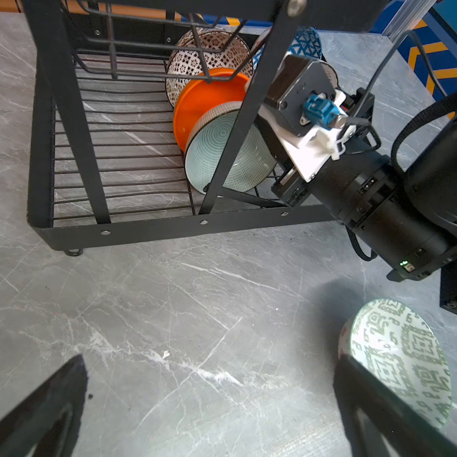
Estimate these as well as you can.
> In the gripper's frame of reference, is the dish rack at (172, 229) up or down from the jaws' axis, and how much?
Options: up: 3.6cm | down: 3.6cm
down: 3.6cm
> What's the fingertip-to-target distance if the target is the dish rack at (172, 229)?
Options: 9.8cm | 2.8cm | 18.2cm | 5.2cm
18.2cm
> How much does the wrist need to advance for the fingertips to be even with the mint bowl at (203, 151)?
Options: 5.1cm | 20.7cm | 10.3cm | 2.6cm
20.7cm
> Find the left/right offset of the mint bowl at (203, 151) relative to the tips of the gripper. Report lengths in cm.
left: 0.5cm
